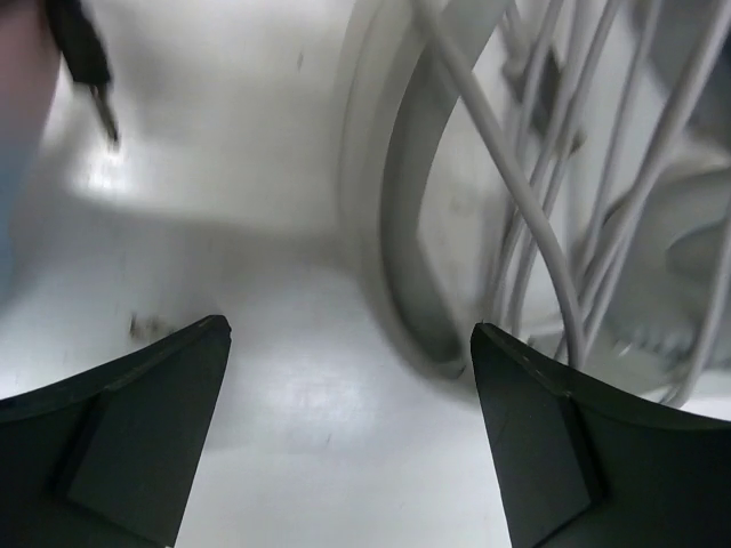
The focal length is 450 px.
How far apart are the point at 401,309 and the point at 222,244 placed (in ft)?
0.236

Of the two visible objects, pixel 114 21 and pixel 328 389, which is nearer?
pixel 114 21

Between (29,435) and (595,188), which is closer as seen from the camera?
(29,435)

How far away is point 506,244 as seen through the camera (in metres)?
0.185

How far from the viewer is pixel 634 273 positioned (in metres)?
0.211

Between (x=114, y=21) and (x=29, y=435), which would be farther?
(x=114, y=21)

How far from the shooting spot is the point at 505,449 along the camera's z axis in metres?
0.112

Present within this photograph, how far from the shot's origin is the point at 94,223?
0.129m

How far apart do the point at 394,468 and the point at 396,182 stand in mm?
125

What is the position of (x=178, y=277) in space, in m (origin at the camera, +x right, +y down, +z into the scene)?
(-0.059, 0.000, 0.142)

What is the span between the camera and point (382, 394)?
18.4 cm

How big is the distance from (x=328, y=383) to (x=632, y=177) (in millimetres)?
161

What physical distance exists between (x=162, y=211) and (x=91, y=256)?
0.024 meters

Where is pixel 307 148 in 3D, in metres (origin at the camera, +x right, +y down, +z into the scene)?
(-0.019, -0.042, 0.145)

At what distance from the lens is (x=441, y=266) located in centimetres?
17.7

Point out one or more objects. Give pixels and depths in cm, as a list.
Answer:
- headband [417,228]: 16.8 cm
- black plug [90,63]: 8.8 cm

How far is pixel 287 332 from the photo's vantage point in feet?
0.529

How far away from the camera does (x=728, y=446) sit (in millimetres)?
45
